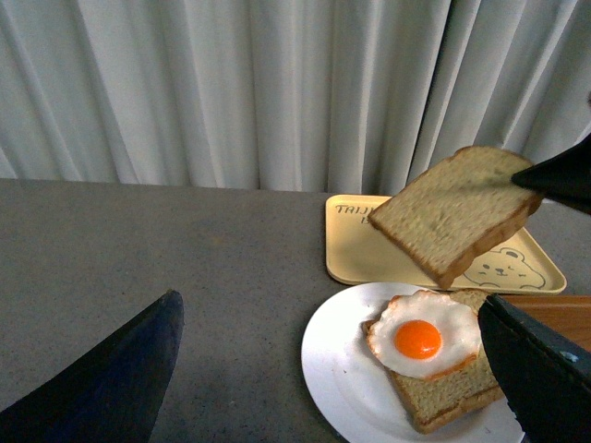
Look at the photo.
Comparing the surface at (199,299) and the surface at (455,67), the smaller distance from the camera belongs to the surface at (199,299).
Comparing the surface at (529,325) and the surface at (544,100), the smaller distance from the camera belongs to the surface at (529,325).
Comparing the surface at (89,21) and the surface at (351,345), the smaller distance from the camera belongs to the surface at (351,345).
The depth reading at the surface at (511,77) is 55.8 cm.
